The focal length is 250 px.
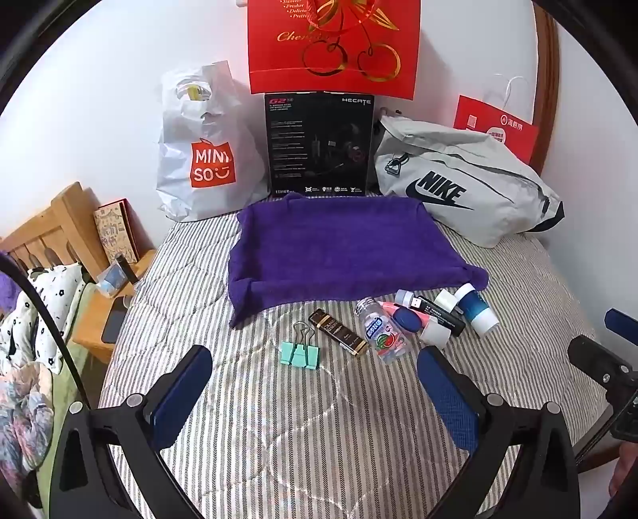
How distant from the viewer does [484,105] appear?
337 mm

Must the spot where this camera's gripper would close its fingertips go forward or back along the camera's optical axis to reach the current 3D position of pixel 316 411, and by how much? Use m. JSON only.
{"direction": "forward", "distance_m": 0.092}

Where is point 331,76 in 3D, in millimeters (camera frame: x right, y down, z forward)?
(28, -349, 322)

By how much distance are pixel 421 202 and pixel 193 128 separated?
431 millimetres

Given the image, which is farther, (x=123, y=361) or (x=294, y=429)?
(x=123, y=361)

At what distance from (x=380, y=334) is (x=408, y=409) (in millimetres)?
90

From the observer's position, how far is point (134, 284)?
0.56m

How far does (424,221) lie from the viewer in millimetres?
407

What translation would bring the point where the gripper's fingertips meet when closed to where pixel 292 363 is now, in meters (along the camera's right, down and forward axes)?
(-0.026, 0.062, 0.129)

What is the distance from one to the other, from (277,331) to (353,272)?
13.8 cm

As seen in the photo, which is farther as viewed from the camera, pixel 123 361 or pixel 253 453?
pixel 123 361

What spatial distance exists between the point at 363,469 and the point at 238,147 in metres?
0.48

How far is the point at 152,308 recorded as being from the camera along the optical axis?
31.3cm

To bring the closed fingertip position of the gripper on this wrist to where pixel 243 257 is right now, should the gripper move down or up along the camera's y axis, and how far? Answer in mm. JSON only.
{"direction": "up", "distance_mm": 61}

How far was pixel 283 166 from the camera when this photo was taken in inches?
18.11

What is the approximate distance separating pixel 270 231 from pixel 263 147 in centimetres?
19.3

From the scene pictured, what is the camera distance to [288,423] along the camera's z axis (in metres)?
0.21

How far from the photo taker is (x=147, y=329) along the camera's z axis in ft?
0.94

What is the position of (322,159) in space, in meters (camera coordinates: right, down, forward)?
(0.015, -0.235, 0.454)

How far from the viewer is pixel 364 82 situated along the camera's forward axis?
327 millimetres

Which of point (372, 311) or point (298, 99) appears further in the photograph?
point (298, 99)

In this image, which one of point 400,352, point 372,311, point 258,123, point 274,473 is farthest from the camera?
point 258,123

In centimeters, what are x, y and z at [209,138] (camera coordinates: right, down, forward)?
(-16.9, -22.0, 31.8)

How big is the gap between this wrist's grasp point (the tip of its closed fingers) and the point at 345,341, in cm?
15.1

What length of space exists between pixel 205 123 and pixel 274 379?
0.37m

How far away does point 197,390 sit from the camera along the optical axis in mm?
84

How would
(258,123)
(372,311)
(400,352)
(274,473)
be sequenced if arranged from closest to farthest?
(274,473), (400,352), (372,311), (258,123)
